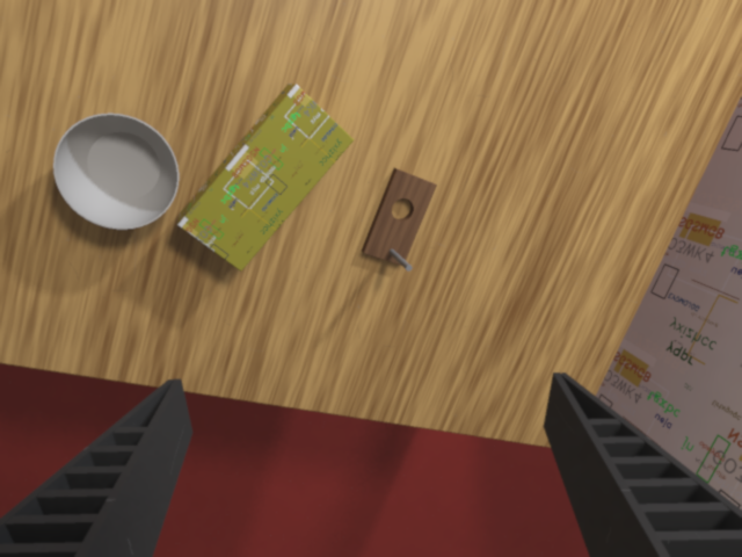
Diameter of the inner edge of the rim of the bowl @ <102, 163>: 8.3 cm
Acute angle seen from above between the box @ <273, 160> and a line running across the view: 47 deg
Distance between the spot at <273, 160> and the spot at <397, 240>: 14.8 cm
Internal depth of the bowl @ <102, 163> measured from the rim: 3.4 cm
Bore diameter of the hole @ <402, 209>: 2.2 cm
